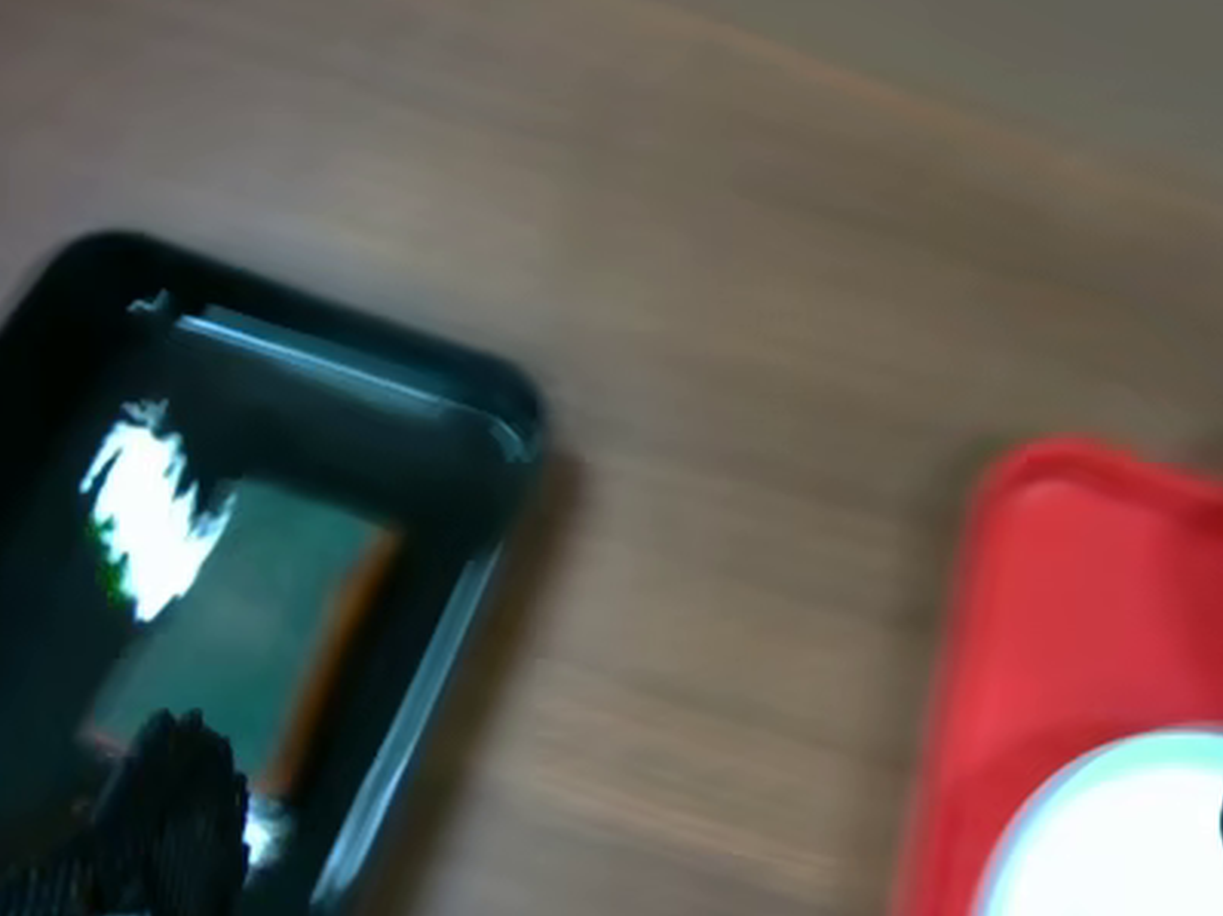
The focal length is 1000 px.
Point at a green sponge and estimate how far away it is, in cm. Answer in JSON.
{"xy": [246, 595], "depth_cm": 31.6}
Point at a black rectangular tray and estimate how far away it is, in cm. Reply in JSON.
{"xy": [216, 427], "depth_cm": 37.2}
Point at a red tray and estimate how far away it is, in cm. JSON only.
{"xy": [994, 675], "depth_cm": 38.1}
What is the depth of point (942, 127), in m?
0.506
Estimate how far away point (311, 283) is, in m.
0.410
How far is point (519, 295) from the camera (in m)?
0.423
